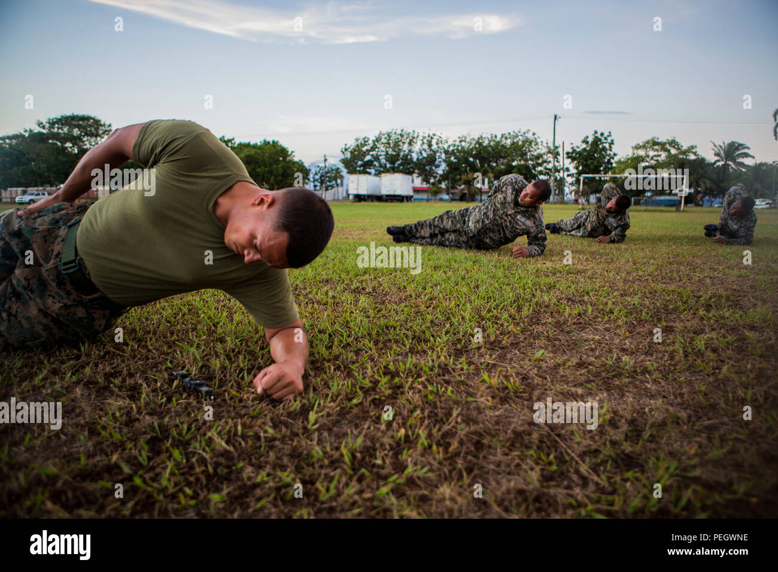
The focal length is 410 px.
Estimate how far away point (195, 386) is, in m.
1.901
